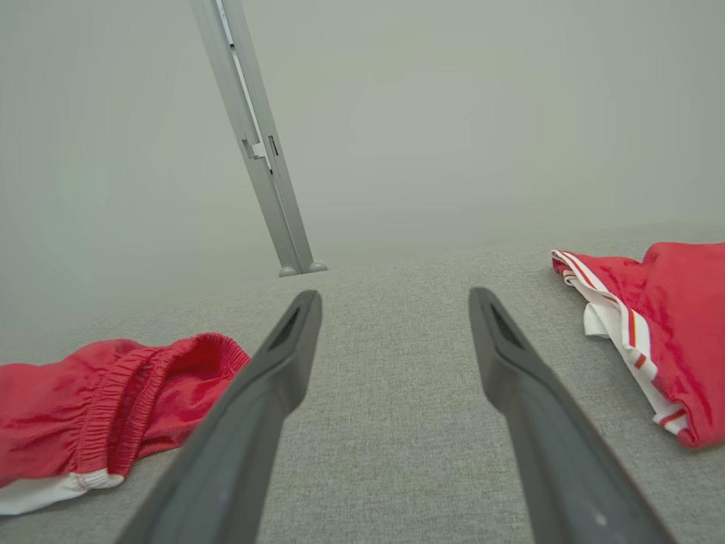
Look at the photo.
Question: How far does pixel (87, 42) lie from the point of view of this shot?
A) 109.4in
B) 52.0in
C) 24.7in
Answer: C)

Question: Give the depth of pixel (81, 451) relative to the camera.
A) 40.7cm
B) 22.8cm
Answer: B)

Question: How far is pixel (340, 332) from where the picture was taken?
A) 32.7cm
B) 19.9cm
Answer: A)

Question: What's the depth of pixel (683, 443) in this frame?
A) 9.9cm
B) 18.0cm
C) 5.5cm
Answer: B)

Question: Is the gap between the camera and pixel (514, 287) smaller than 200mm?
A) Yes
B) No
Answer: B)

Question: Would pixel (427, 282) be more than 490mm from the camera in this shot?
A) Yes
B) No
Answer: B)

